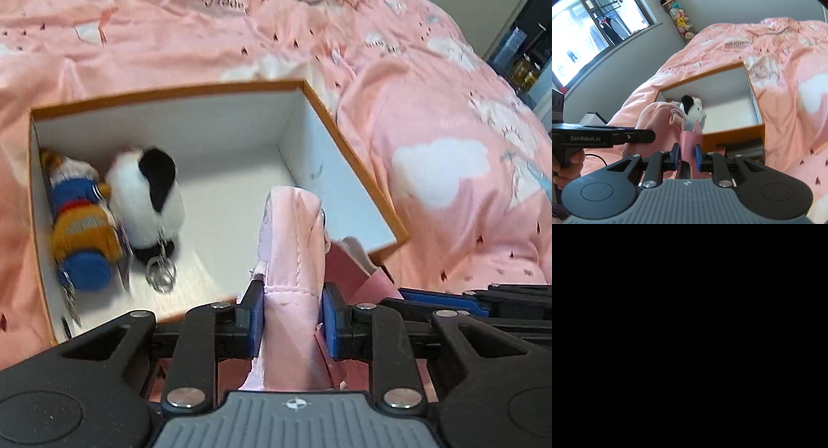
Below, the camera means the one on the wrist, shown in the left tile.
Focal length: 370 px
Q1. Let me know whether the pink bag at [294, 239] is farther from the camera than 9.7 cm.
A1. Yep

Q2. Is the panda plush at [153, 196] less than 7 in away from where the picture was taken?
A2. Nope

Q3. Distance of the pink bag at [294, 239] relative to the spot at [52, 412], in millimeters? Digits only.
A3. 109

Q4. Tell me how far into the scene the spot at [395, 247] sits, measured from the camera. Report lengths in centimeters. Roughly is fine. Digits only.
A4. 32

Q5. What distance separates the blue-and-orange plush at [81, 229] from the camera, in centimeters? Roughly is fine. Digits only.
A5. 29

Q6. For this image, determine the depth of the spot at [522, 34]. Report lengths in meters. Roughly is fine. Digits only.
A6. 3.52

